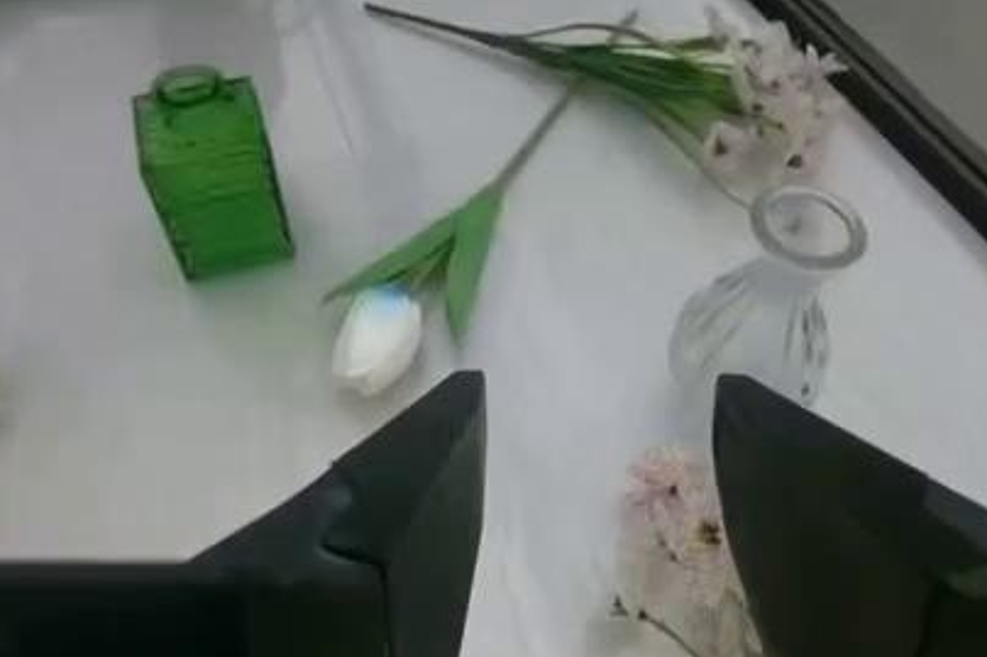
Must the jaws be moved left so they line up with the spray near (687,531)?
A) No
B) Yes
A
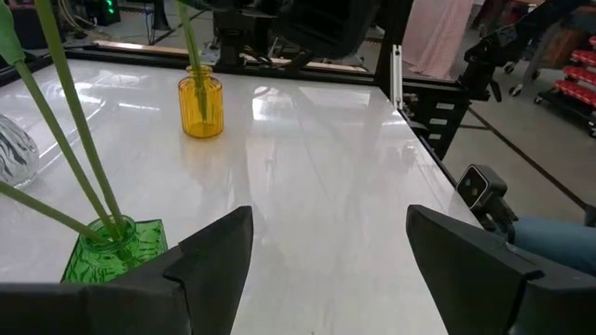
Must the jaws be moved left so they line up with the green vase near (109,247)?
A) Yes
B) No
A
